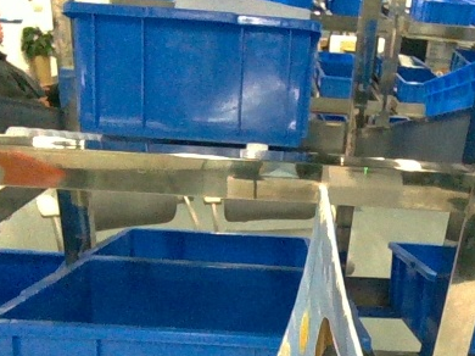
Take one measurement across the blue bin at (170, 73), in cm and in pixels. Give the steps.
Physical size ≈ 32.2 cm
Endpoints: (75, 67), (311, 83)
Size in pixels = √((311 - 75)² + (83 - 67)²) = 237 px
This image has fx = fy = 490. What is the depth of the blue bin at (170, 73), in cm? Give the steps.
Distance from the camera = focal length · physical size / size in pixels = 490 · 32.2 / 237 = 66.6 cm
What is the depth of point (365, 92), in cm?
104.6
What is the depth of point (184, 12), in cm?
64.8
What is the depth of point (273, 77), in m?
0.685
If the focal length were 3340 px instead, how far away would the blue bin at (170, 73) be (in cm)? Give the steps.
Distance from the camera = focal length · physical size / size in pixels = 3340 · 32.2 / 237 = 453.8 cm
